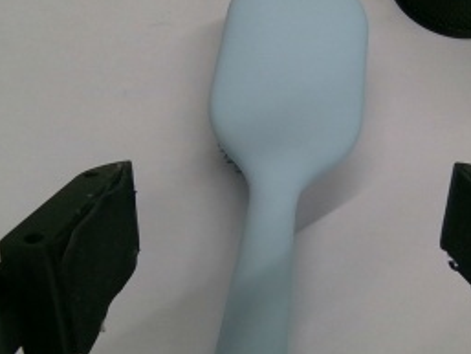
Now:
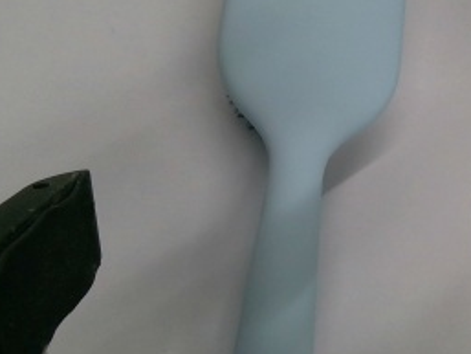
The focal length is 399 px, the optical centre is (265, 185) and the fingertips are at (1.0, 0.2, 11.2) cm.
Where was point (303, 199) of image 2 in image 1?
[278, 220]
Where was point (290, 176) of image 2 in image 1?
[267, 203]
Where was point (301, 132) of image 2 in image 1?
[275, 168]
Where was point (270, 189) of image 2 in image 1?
[248, 216]
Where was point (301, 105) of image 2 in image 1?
[276, 145]
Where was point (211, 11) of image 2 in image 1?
[208, 76]
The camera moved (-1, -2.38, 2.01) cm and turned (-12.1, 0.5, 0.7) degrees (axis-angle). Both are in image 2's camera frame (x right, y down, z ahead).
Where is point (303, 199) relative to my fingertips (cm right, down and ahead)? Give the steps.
In image 1: (278, 220)
Lens distortion: small
Without the rotation = (278, 220) rotated by (12.1, -0.5, -0.7) degrees = (274, 135)
Disparity in y = 135 − 199 = -64 px
Pixels from centre = 135 − 185 = -50 px
Depth = (focal length × move down − pixels from centre × move ahead) / disparity = (399 × (-2.38) − (-50) × 2.01) / (-64) = (-949.62 − (-100.5)) / (-64) = -849.12 / (-64) = 13.3 cm
Right of the camera = (x − centre x) × depth / focal length = (303 − 265) × 13.3 / 399 = 1.3 cm
Down from the camera = (y − centre y) × depth / focal length = (199 − 185) × 13.3 / 399 = 0.5 cm
Offset = (right, down, depth) − fingertips = (1.3, 0.5, 13.3) − (1.0, 0.2, 11.2) = (0.3, 0.3, 2.1) cm
Is that point where the fingertips would close? no
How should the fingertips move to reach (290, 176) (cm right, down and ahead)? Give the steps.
In image 1: (267, 203)
Lens distortion: small
Without the rotation = (267, 203) rotated by (12.1, -0.5, -0.7) degrees = (263, 118)
Disparity in y = 118 − 176 = -58 px
Pixels from centre = 118 − 185 = -67 px
Depth = (focal length × move down − pixels from centre × move ahead) / disparity = (399 × (-2.38) − (-67) × 2.01) / (-58) = (-949.62 − (-134.67)) / (-58) = -814.95 / (-58) = 14.1 cm
Right of the camera = (x − centre x) × depth / focal length = (290 − 265) × 14.1 / 399 = 0.9 cm
Down from the camera = (y − centre y) × depth / focal length = (176 − 185) × 14.1 / 399 = -0.3 cm
Offset = (right, down, depth) − fingertips = (0.9, -0.3, 14.1) − (1.0, 0.2, 11.2) = (-0.1, -0.5, 2.9) cm
Is that point where the fingertips would close? no
